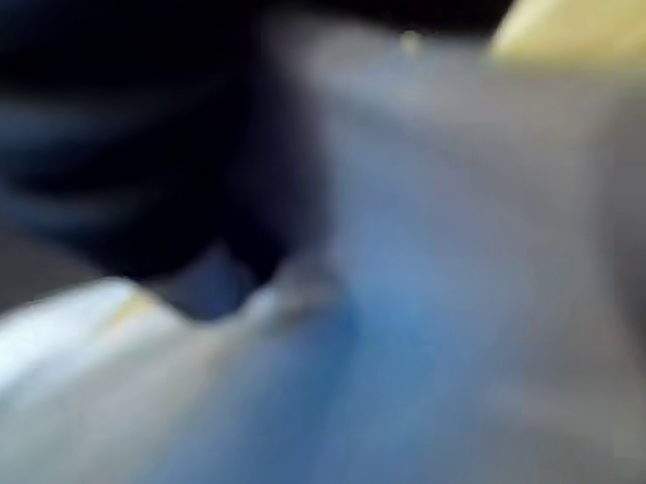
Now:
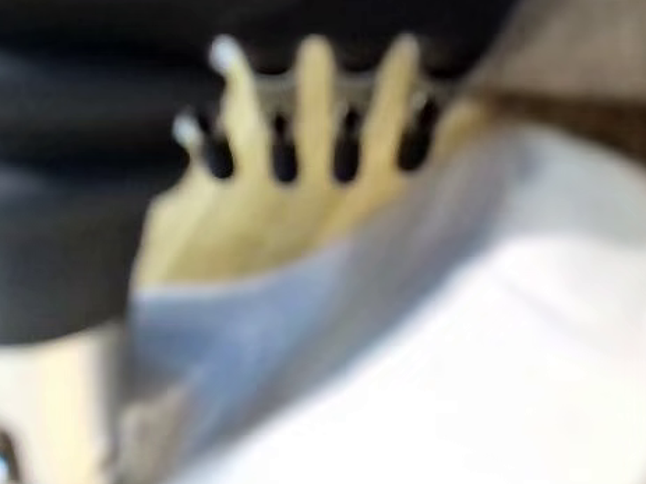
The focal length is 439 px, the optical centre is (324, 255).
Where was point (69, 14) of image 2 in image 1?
on the gripper
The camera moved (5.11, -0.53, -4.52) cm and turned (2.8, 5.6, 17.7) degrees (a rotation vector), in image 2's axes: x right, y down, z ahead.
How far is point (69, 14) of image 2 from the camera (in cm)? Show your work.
Match in image 1: it moves with the camera, so can't triangulate
Depth by eye ≈ 4.7 cm
